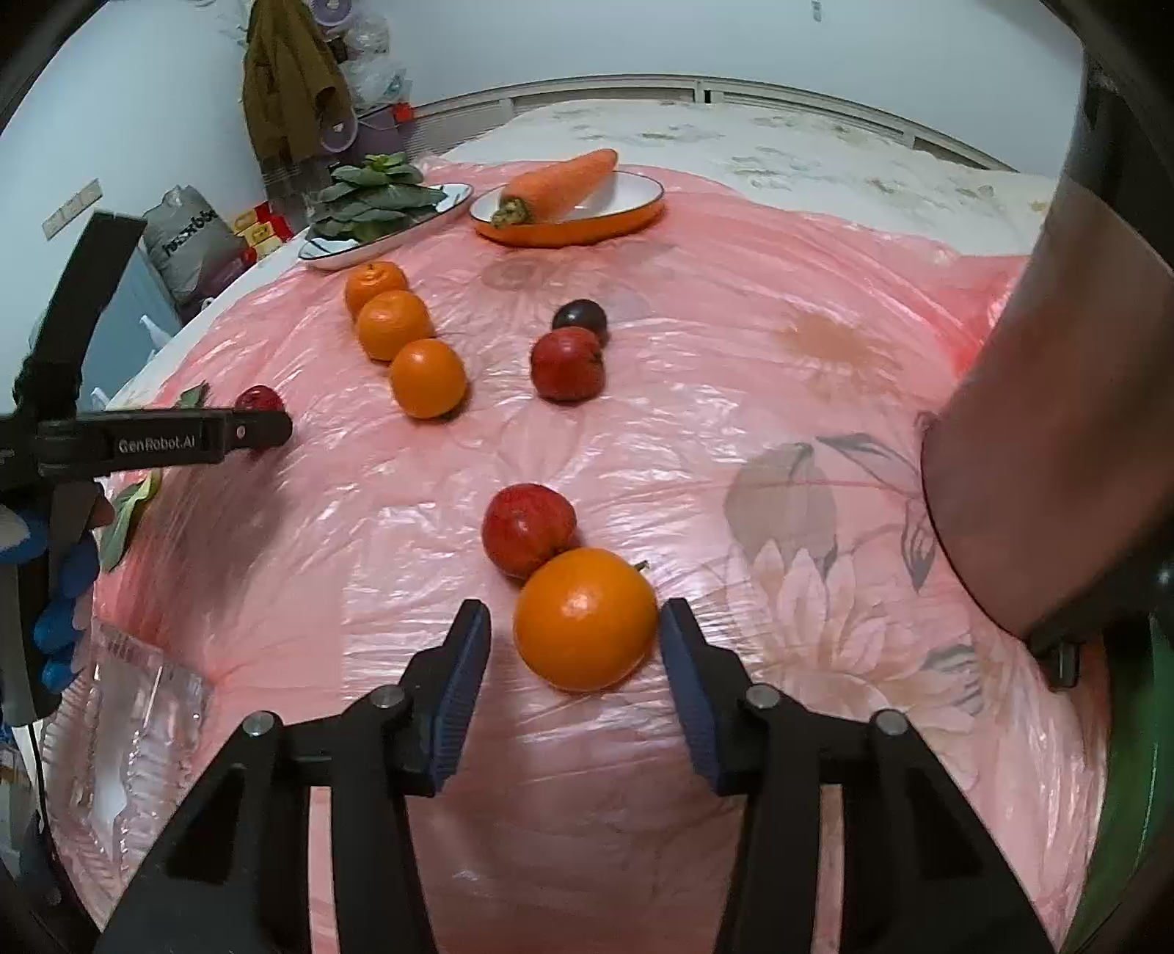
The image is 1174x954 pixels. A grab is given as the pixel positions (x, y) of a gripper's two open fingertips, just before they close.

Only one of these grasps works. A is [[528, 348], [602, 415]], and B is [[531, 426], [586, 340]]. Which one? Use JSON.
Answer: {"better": "A", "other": "blocked"}

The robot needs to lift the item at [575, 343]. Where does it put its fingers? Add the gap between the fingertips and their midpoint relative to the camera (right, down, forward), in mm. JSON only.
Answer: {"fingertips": [[489, 384], [644, 364]], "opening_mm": 71, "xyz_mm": [-4, -54, 197]}

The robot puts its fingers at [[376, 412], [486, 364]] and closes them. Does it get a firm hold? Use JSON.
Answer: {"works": true}

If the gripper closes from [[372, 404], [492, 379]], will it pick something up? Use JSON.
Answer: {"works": true}

